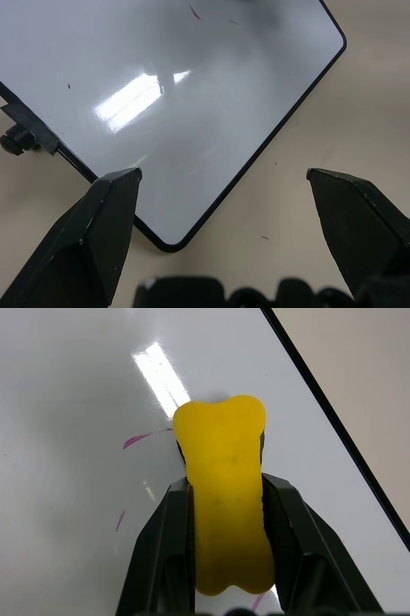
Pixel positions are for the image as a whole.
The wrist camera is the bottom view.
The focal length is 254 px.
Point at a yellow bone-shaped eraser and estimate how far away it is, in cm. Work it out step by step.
Position in the image: (226, 501)
Opposite edges: (218, 402), (228, 586)
Size in the image = sqrt((228 - 218)**2 + (586 - 402)**2) = 184 px
True size ~ 6.2 cm
Distance from the camera = focal length * true size / size in the image = 254 * 6.2 / 184 = 8.6 cm
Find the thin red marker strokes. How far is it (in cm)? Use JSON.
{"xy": [132, 442], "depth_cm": 11.7}
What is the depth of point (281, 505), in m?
0.07
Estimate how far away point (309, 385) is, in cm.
12.2
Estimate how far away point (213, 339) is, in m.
0.12
